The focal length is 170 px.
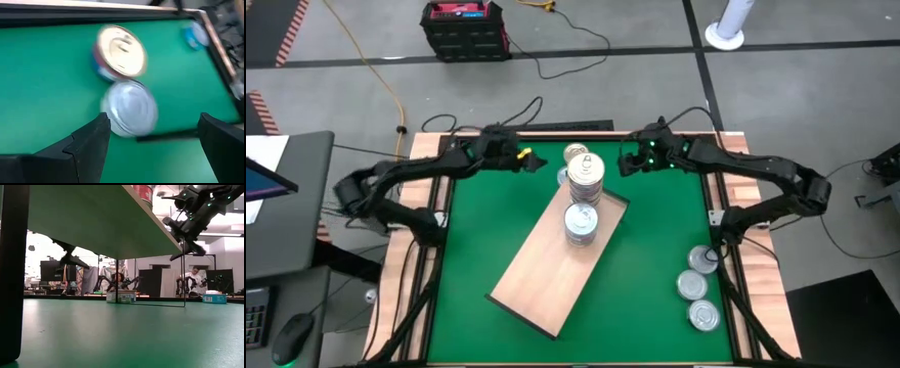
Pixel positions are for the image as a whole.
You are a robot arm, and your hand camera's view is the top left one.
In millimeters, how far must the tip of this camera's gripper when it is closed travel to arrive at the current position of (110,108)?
118

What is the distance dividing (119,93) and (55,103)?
82mm

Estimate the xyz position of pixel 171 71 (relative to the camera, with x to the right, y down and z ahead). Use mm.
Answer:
(120, -49, 390)

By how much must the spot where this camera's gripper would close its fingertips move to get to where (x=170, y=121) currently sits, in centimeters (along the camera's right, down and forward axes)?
(7.7, 4.1, 22.1)

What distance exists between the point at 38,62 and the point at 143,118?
6.29 inches

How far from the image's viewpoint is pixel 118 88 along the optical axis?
0.23 meters

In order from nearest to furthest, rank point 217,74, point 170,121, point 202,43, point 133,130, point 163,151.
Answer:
1. point 133,130
2. point 163,151
3. point 170,121
4. point 202,43
5. point 217,74

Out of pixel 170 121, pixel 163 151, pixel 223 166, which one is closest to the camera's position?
pixel 223 166

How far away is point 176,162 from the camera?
0.30 m

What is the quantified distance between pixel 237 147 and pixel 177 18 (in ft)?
1.68

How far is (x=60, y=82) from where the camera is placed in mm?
227

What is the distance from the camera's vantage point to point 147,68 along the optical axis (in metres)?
0.34

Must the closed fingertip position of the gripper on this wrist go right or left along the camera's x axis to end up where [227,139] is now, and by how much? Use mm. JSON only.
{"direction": "right", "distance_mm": 27}

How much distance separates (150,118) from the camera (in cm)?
25.3

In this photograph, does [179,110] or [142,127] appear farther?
[179,110]

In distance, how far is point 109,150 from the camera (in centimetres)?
23.4

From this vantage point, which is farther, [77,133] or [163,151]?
[163,151]

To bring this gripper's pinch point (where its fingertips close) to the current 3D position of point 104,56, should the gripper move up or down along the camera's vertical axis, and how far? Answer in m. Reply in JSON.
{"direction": "up", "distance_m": 0.068}

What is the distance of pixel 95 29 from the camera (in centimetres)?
29.2

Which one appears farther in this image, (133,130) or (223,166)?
(133,130)

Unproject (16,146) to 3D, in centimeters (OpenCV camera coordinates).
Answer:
(-10.7, 5.6, 17.8)

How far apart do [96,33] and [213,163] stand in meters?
0.27

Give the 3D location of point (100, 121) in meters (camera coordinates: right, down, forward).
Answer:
(-0.012, 0.017, 0.093)

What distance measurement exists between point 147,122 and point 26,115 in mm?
156

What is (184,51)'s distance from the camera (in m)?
0.46

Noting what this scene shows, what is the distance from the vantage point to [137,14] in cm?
35.7

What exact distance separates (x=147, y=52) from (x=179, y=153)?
221 mm
